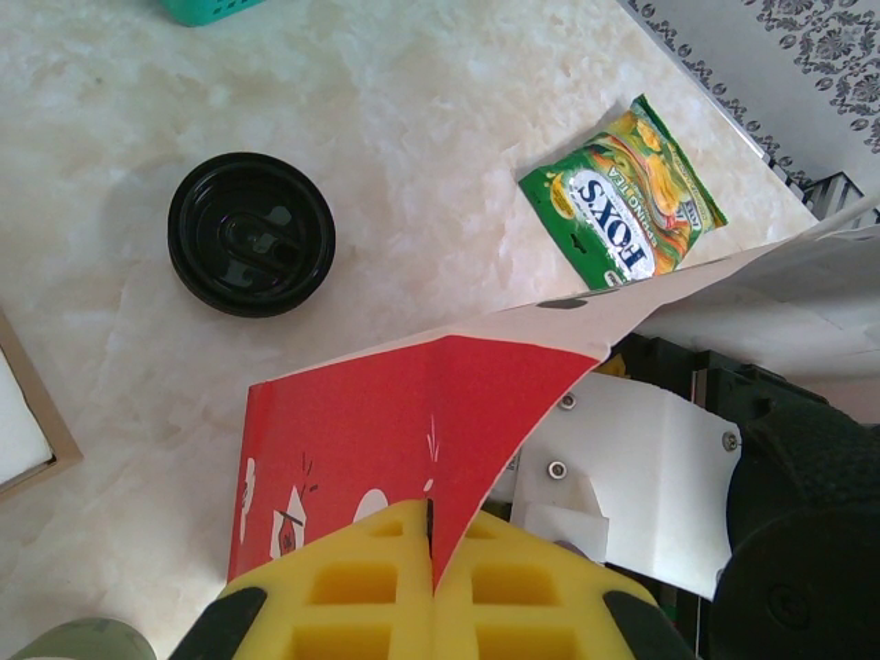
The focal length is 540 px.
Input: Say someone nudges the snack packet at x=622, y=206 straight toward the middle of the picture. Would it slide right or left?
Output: left
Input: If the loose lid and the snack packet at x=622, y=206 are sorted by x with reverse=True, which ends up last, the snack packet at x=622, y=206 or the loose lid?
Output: the loose lid
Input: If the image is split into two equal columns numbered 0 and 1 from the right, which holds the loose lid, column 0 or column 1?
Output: column 1
